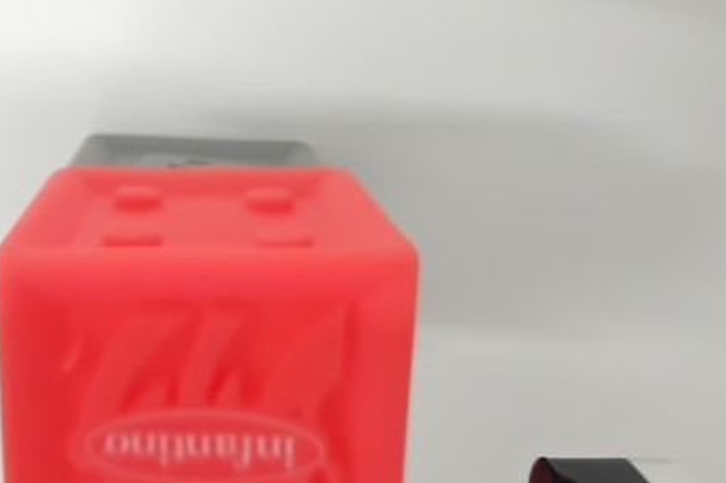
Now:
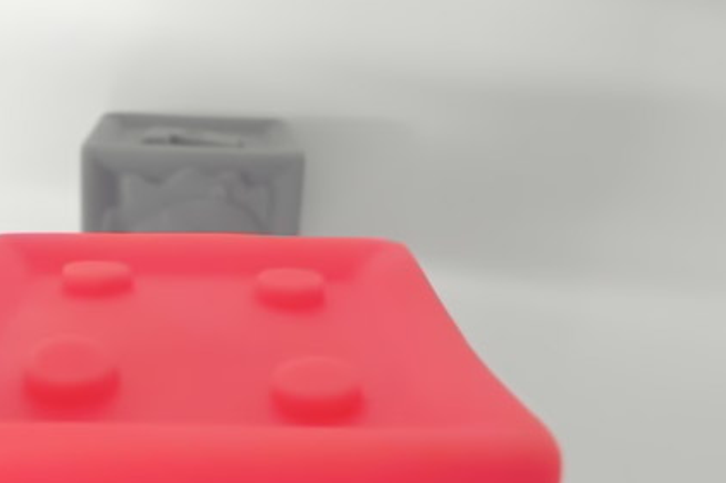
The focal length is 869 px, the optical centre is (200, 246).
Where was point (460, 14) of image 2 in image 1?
[525, 13]
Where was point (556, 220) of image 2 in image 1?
[637, 262]
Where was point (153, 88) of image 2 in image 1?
[149, 104]
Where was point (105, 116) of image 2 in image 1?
[91, 137]
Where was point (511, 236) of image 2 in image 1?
[583, 280]
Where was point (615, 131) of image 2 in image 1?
[711, 154]
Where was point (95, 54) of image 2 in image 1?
[77, 63]
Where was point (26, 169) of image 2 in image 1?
out of view
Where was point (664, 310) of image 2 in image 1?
out of view
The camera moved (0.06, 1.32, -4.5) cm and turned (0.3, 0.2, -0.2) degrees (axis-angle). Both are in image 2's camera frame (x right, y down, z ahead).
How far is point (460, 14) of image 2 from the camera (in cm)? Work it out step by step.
Match in image 1: (525, 13)
Lens distortion: small
Without the rotation = (525, 13) rotated by (-0.3, -0.2, 0.2) degrees = (522, 19)
Parallax in x = 522 - 460 = 62 px
Pixels from centre = 522 - 200 = 322 px
Depth = (focal length × move right - pixels from centre × move ahead) / parallax = (869 × 0.06 - 322 × (-4.5)) / 62 = (52.14 - (-1449)) / 62 = 1501.14 / 62 = 24.2 cm
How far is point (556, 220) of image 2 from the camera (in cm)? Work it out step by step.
Match in image 1: (637, 262)
Lens distortion: small
Without the rotation = (637, 262) rotated by (-0.3, -0.2, 0.2) degrees = (633, 268)
Parallax in x = 633 - 556 = 77 px
Pixels from centre = 633 - 200 = 433 px
Depth = (focal length × move right - pixels from centre × move ahead) / parallax = (869 × 0.06 - 433 × (-4.5)) / 77 = (52.14 - (-1948.5)) / 77 = 2000.64 / 77 = 26.0 cm
